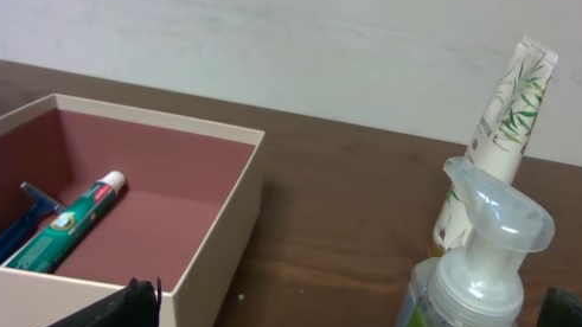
Bucketing x into two bins where bin 0 is the left half, which does the green toothpaste tube fall in, column 0 or column 1?
=> column 0
Does hugging the left side of the frame give less or more clearance from the green toothpaste tube than hugging the right side?
=> less
